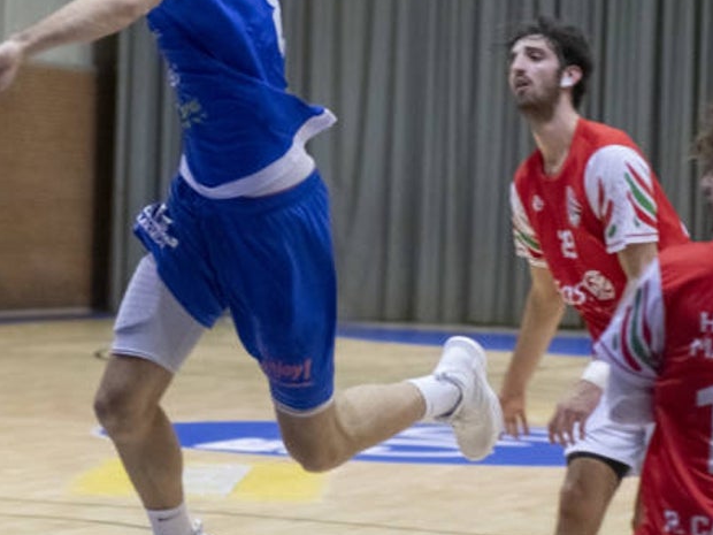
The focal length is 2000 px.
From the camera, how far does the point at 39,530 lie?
931cm

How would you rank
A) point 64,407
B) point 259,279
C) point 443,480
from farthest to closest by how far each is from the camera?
point 64,407 > point 443,480 > point 259,279

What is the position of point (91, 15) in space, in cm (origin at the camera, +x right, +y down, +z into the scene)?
(-62, -58, 462)

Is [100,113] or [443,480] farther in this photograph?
[100,113]

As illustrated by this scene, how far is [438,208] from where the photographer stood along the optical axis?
2545cm

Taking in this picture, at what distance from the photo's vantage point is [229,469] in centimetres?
1140

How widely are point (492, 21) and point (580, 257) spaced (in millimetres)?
18588

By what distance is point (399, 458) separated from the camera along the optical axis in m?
12.4

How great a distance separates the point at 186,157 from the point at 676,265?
83.3 inches

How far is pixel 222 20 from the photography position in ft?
18.0

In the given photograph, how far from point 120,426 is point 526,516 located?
4.77 m

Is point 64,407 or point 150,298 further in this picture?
point 64,407

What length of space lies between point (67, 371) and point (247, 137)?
12461mm

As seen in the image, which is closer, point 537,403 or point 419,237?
point 537,403

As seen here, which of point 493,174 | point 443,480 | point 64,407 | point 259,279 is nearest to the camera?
point 259,279

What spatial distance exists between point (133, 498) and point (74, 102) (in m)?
16.3

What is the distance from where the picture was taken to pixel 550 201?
22.0 feet

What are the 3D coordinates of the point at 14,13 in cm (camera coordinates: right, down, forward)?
(-414, -307, 2398)

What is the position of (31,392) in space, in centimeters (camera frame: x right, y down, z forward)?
(-258, 100, 1584)

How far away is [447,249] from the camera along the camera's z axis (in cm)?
2545

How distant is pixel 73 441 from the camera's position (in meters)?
12.8

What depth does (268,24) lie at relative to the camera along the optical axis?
5.67 metres

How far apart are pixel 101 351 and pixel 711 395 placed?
16.2 metres
